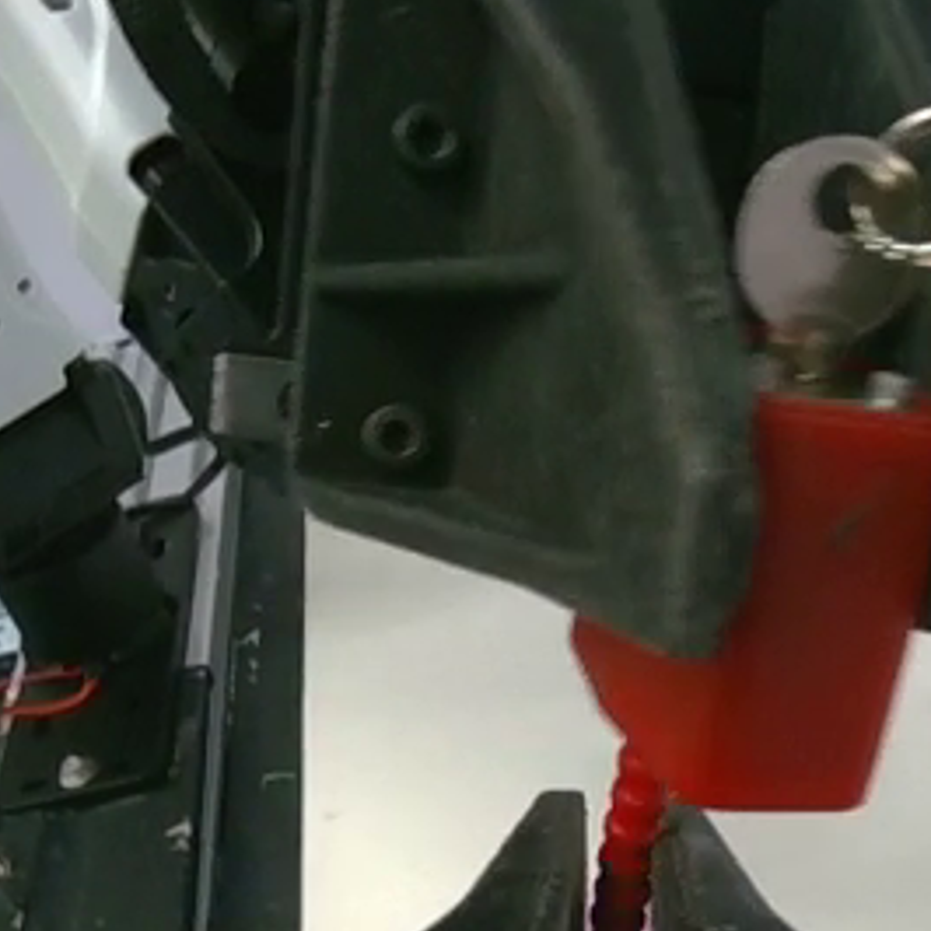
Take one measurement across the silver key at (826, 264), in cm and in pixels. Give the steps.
Physical span ≈ 1.5 cm
Edges: (826, 138), (826, 351)
Span in the image = 351 - 138 = 213 px
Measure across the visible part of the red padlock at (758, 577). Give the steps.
Physical span ≈ 2.7 cm
Edges: (693, 804), (811, 398)
Span in the image = sqrt((811 - 693)^2 + (804 - 398)^2) = 423 px
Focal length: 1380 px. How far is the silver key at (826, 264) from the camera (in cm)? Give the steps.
Depth = focal length * physical span / span in the image = 1380 * 1.5 / 213 = 9.7 cm
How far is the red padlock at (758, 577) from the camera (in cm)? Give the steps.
Depth = focal length * physical span / span in the image = 1380 * 2.7 / 423 = 8.8 cm
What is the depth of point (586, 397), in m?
0.089
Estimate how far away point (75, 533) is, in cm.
55.6
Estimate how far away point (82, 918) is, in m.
0.499
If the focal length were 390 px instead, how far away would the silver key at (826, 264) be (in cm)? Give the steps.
Depth = focal length * physical span / span in the image = 390 * 1.5 / 213 = 2.7 cm
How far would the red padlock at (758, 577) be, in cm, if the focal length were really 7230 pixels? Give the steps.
Depth = focal length * physical span / span in the image = 7230 * 2.7 / 423 = 46.1 cm
